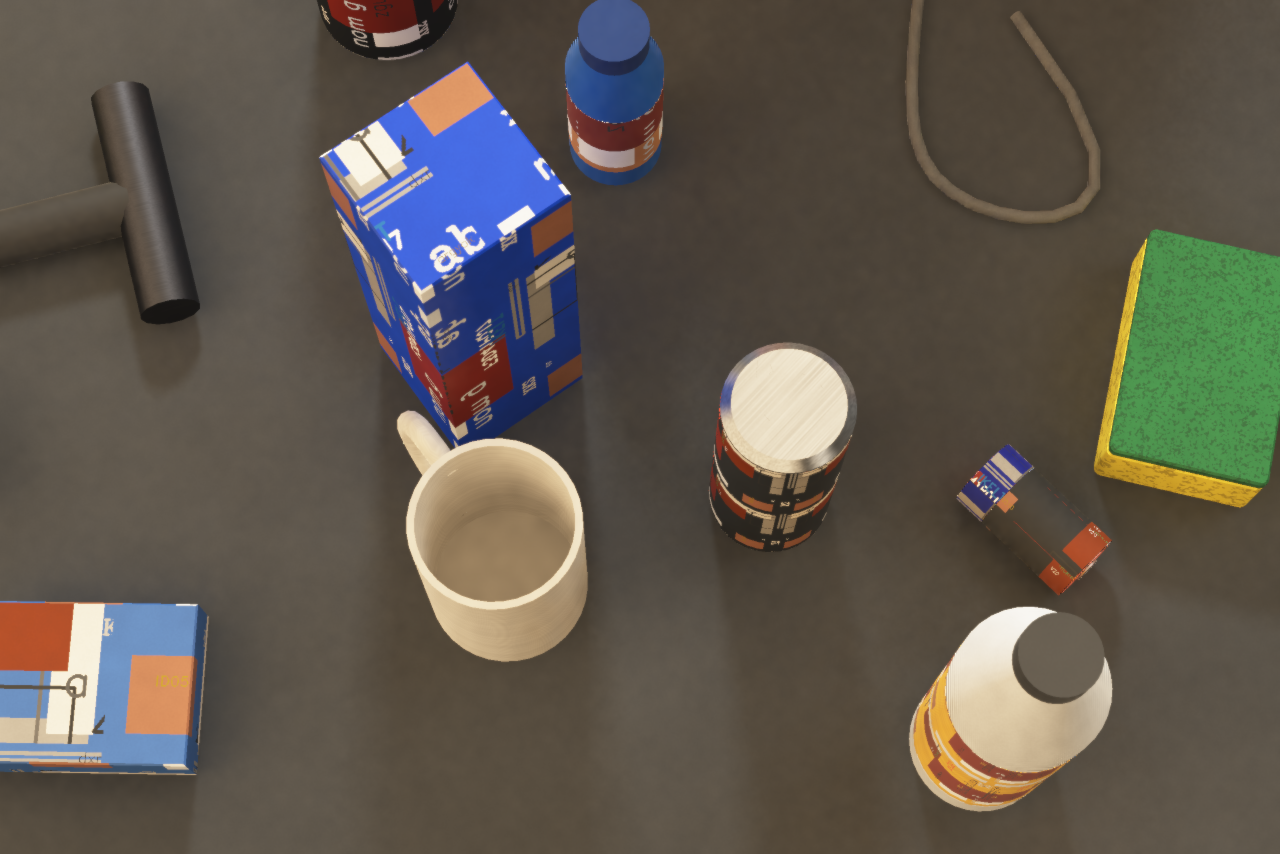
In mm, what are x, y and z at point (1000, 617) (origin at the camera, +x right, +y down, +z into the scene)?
(134, 71, 819)

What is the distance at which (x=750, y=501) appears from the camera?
0.90 m

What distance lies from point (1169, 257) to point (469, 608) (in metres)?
0.35

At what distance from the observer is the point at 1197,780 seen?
36.98 inches

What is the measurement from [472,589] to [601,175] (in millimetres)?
201

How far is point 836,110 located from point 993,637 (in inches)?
12.64

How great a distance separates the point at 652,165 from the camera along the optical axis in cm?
101.9

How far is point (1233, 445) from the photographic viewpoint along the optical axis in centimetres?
94.4

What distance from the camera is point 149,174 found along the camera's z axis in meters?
0.99

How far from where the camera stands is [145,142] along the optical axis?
3.275ft

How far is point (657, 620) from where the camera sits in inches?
37.75

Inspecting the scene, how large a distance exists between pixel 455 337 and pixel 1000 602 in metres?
0.28

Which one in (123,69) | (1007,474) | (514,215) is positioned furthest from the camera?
(123,69)

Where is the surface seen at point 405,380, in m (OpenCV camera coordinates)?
(-0.105, -0.021, 0.991)

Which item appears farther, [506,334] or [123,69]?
[123,69]

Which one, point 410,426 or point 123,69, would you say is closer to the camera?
point 410,426

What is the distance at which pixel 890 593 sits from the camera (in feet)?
3.16
